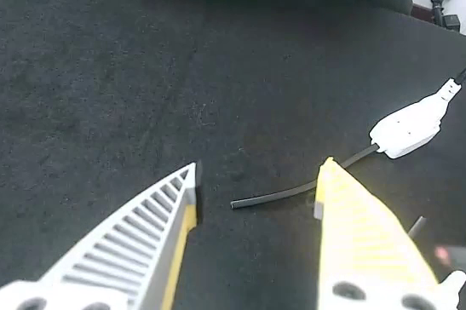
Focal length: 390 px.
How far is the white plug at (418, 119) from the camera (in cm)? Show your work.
Real size ≈ 2.9 cm
Opposite edges: (410, 105), (430, 138)
Size in pixels = √((430 - 410)² + (138 - 105)²) = 39 px
Depth = focal length · real size / size in pixels = 390 · 2.9 / 39 = 29.0 cm
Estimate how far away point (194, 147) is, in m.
0.27
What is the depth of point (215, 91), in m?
0.31
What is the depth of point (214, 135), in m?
0.28
